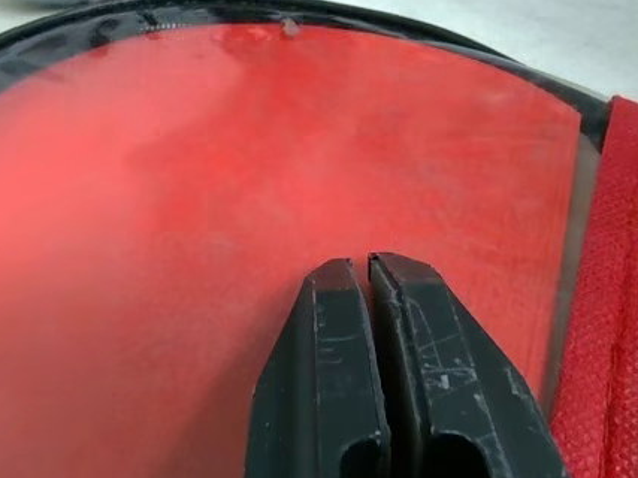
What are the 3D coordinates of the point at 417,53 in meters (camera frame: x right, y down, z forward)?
(0.026, -0.049, 0.153)

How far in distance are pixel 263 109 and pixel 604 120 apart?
7.9 centimetres

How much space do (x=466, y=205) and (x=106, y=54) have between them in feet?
0.33

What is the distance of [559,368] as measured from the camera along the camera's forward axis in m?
0.10

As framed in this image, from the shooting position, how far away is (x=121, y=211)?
0.391 feet

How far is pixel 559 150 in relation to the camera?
0.13 meters

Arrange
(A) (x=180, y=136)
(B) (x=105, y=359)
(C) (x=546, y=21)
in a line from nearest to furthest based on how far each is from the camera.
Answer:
(B) (x=105, y=359)
(A) (x=180, y=136)
(C) (x=546, y=21)

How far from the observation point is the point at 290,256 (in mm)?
111

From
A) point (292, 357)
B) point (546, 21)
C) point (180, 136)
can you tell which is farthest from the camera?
point (546, 21)

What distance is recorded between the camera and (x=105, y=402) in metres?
0.09

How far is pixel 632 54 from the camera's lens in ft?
0.62

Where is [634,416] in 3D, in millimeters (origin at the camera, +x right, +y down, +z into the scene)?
(49, 28, 94)

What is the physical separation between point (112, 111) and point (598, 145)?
112mm

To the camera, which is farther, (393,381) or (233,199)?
(233,199)

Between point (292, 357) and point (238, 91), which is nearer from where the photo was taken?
point (292, 357)

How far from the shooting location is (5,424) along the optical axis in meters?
0.09

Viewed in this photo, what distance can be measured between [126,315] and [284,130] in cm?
5.7

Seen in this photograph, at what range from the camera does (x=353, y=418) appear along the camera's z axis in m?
0.06

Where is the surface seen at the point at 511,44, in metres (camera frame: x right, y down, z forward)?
(0.063, -0.064, 0.191)

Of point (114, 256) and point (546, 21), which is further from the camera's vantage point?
point (546, 21)

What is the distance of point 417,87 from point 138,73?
0.232 ft

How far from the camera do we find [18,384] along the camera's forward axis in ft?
0.31
